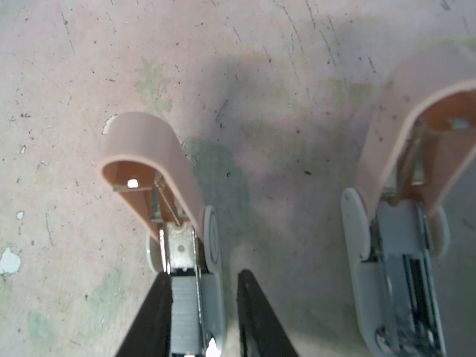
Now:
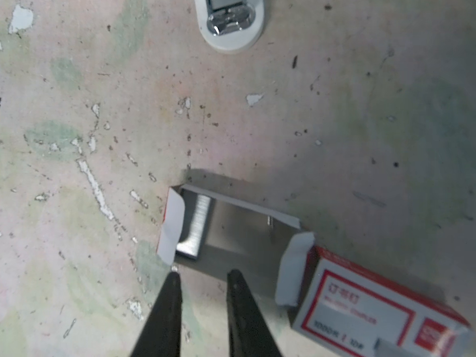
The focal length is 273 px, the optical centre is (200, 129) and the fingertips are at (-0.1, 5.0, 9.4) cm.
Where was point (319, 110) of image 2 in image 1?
out of view
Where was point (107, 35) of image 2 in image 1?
[84, 304]
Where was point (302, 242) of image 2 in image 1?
out of view
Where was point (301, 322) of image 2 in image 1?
out of view
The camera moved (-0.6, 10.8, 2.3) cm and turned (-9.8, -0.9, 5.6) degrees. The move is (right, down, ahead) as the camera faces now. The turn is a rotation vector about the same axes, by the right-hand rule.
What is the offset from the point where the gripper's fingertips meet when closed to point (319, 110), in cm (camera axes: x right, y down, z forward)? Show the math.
Match in image 1: out of view, so can't triangulate
Depth by eye: about 11.1 cm
Right of the camera = (x - centre x) * depth / focal length = (319 - 200) * 11.1 / 273 = 4.8 cm
Down from the camera = (y - centre y) * depth / focal length = (110 - 129) * 11.1 / 273 = -0.8 cm
From the fingertips = (right, down, depth) - fingertips = (4.8, -0.8, 11.1) - (-0.1, 5.0, 9.4) = (4.9, -5.8, 1.7) cm
Between the fingers? no
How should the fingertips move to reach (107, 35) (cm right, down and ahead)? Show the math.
Match in image 1: (84, 304)
Lens distortion: small
Without the rotation = (84, 304) rotated by (9.8, 0.9, -5.6) degrees = (113, 252)
Shift in y = 252 - 35 = 217 px
Pixels from centre = 252 - 129 = 123 px
Depth = (focal length * move down - pixels from centre * move ahead) / shift = (273 * 10.8 - 123 * 2.3) / 217 = (2948.4 - 282.9) / 217 = 2665.5 / 217 = 12.3 cm
Right of the camera: about -4.2 cm
Down from the camera: about -4.0 cm
From the fingertips = (right, down, depth) - fingertips = (-4.2, -4.0, 12.3) - (-0.1, 5.0, 9.4) = (-4.1, -9.0, 2.9) cm
Between the fingers? no
